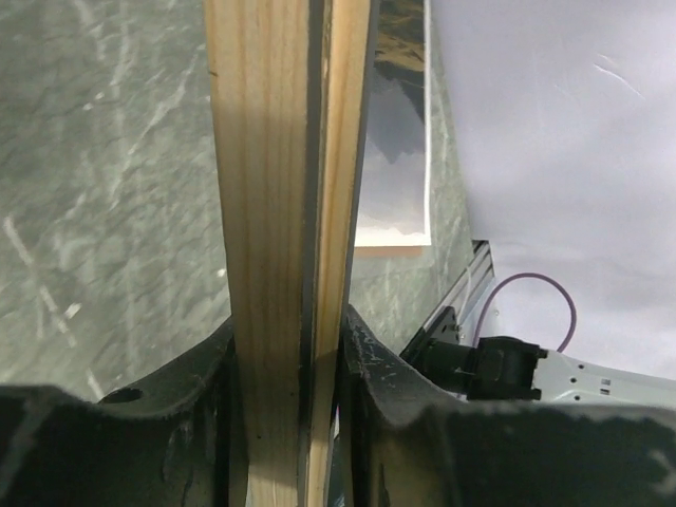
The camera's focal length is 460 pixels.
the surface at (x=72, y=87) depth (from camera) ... 25.9 cm
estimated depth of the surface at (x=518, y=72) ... 67.0 cm
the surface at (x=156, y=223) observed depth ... 30.4 cm
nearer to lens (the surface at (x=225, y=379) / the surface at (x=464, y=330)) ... the surface at (x=225, y=379)
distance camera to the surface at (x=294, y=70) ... 6.7 cm
